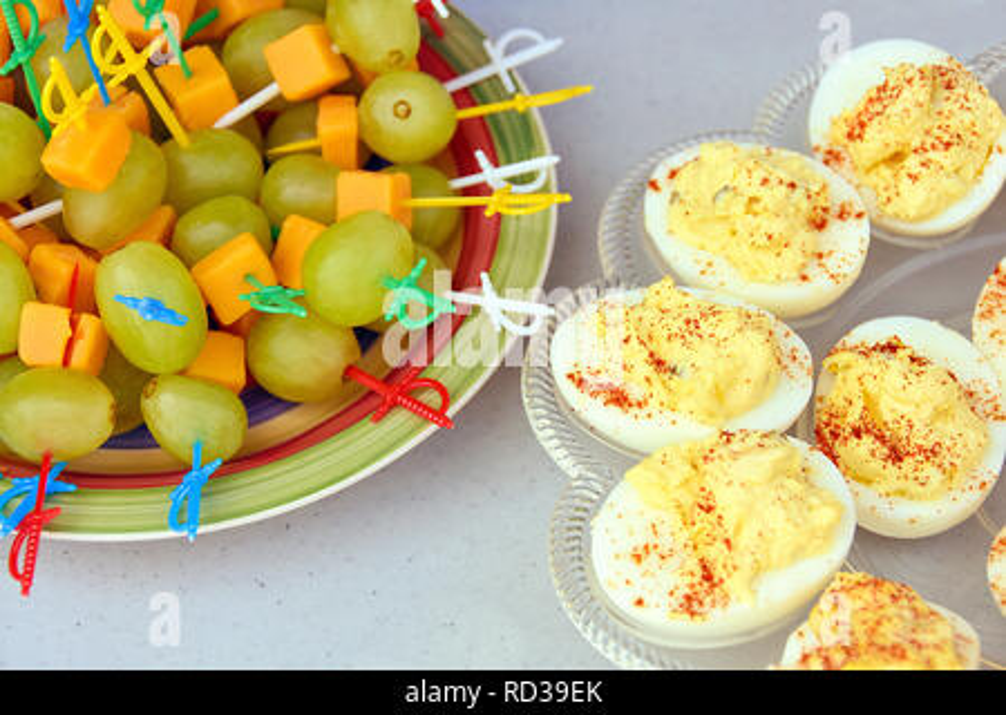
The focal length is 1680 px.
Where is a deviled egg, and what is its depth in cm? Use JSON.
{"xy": [720, 537], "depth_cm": 32.3}
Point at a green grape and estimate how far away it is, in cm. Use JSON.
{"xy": [155, 284], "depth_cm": 34.0}
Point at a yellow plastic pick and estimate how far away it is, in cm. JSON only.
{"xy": [468, 112], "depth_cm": 38.8}
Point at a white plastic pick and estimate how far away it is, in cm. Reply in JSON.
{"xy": [506, 61], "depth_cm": 39.9}
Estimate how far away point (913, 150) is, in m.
0.38
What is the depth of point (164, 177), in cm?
36.3
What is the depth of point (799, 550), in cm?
32.4
